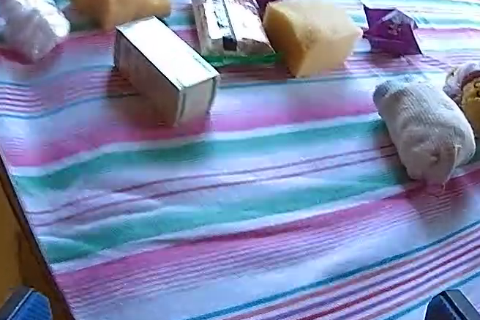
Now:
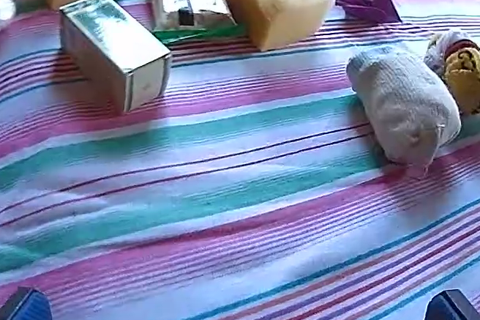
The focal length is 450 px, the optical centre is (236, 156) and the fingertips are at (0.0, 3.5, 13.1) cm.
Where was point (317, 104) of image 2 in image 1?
[347, 126]
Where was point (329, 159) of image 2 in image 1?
[357, 175]
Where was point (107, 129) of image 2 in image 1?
[159, 139]
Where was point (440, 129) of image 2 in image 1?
[457, 150]
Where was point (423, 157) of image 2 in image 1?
[441, 175]
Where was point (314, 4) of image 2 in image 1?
[344, 36]
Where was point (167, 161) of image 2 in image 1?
[213, 170]
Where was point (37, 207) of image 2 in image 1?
[94, 205]
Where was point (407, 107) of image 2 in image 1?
[427, 129]
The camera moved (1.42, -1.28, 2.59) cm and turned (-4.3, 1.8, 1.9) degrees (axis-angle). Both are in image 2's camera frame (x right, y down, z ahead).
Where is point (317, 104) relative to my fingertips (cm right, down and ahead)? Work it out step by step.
Match in image 1: (347, 126)
Lens distortion: small
Without the rotation = (347, 126) rotated by (4.3, -1.8, -1.9) degrees = (331, 89)
Parallax in y = 89 - 104 = -15 px
Pixels from centre = 89 - 156 = -67 px
Depth = (focal length * move down - pixels from centre * move ahead) / parallax = (450 * (-1.28) - (-67) * 2.59) / (-15) = (-576 - (-173.53)) / (-15) = -402.47 / (-15) = 26.8 cm
Right of the camera = (x - centre x) * depth / focal length = (317 - 236) * 26.8 / 450 = 4.8 cm
Down from the camera = (y - centre y) * depth / focal length = (104 - 156) * 26.8 / 450 = -3.1 cm
From the fingertips = (right, down, depth) - fingertips = (4.8, -3.1, 26.8) - (0.0, 3.5, 13.1) = (4.8, -6.6, 13.7) cm
Between the fingers? no
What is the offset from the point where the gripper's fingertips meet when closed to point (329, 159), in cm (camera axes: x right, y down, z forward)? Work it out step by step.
Match in image 1: (357, 175)
Lens distortion: small
Without the rotation = (357, 175) rotated by (4.3, -1.8, -1.9) degrees = (342, 137)
Parallax in y = 137 - 159 = -22 px
Pixels from centre = 137 - 156 = -19 px
Depth = (focal length * move down - pixels from centre * move ahead) / parallax = (450 * (-1.28) - (-19) * 2.59) / (-22) = (-576 - (-49.21)) / (-22) = -526.79 / (-22) = 23.9 cm
Right of the camera = (x - centre x) * depth / focal length = (329 - 236) * 23.9 / 450 = 4.9 cm
Down from the camera = (y - centre y) * depth / focal length = (159 - 156) * 23.9 / 450 = 0.2 cm
From the fingertips = (right, down, depth) - fingertips = (4.9, 0.2, 23.9) - (0.0, 3.5, 13.1) = (4.9, -3.3, 10.8) cm
Between the fingers? no
